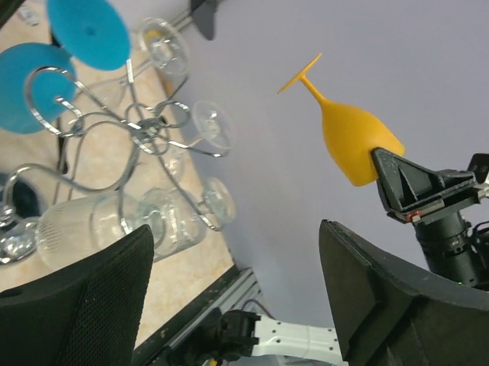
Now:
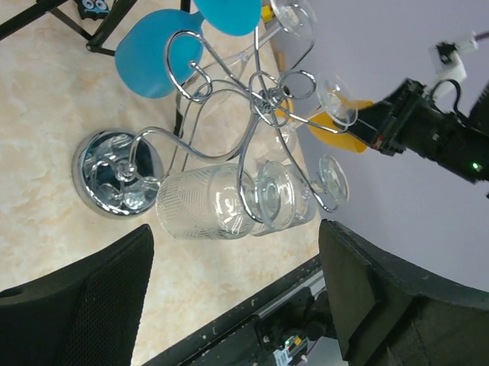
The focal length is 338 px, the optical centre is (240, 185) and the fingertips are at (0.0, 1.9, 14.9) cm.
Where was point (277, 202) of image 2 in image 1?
[162, 227]
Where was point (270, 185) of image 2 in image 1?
[153, 212]
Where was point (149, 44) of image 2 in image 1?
[14, 78]
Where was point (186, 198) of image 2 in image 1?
[68, 229]
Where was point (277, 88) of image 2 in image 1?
[155, 118]
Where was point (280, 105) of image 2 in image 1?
[159, 134]
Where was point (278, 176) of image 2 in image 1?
[163, 202]
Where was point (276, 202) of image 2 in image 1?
[161, 228]
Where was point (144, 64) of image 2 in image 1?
[11, 99]
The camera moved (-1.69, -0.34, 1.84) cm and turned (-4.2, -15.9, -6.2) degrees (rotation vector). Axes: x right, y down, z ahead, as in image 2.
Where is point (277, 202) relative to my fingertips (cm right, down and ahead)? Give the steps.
In image 1: (162, 227)
Lens distortion: small
Corrected for the turn = (162, 227) rotated by (4.2, 15.9, 6.2) degrees = (255, 198)
Parallax in x = 255 - 277 = -22 px
Pixels from centre = 255 - 240 = 15 px
Depth = (focal length * move right - pixels from centre * move ahead) / parallax = (338 * (-1.69) - 15 * 1.84) / (-22) = (-571.22 - 27.6) / (-22) = -598.82 / (-22) = 27.2 cm
Right of the camera = (x - centre x) * depth / focal length = (277 - 240) * 27.2 / 338 = 3.0 cm
Down from the camera = (y - centre y) * depth / focal length = (202 - 185) * 27.2 / 338 = 1.4 cm
From the fingertips = (right, down, depth) - fingertips = (3.0, 1.4, 27.2) - (0.0, 1.9, 14.9) = (3.0, -0.5, 12.3) cm
Would the fingertips close on that exact spot? no
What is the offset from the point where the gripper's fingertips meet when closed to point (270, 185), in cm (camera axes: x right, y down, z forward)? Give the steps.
In image 1: (153, 212)
Lens distortion: small
Corrected for the turn = (153, 212) rotated by (4.2, 15.9, 6.2) degrees = (248, 182)
Parallax in x = 248 - 270 = -22 px
Pixels from centre = 248 - 240 = 8 px
Depth = (focal length * move right - pixels from centre * move ahead) / parallax = (338 * (-1.69) - 8 * 1.84) / (-22) = (-571.22 - 14.72) / (-22) = -585.94 / (-22) = 26.6 cm
Right of the camera = (x - centre x) * depth / focal length = (270 - 240) * 26.6 / 338 = 2.4 cm
Down from the camera = (y - centre y) * depth / focal length = (185 - 185) * 26.6 / 338 = 0.0 cm
From the fingertips = (right, down, depth) - fingertips = (2.4, 0.0, 26.6) - (0.0, 1.9, 14.9) = (2.4, -1.9, 11.7) cm
Would the fingertips close on that exact spot? no
